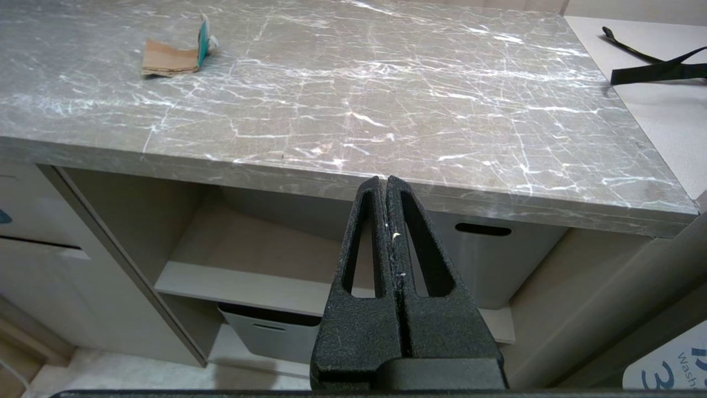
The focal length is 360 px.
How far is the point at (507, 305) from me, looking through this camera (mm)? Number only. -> 726
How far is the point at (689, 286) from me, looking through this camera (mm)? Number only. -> 411
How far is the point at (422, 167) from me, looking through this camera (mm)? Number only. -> 364
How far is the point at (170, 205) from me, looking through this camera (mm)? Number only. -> 757
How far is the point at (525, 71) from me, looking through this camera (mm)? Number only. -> 517
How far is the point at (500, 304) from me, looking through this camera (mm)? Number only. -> 709
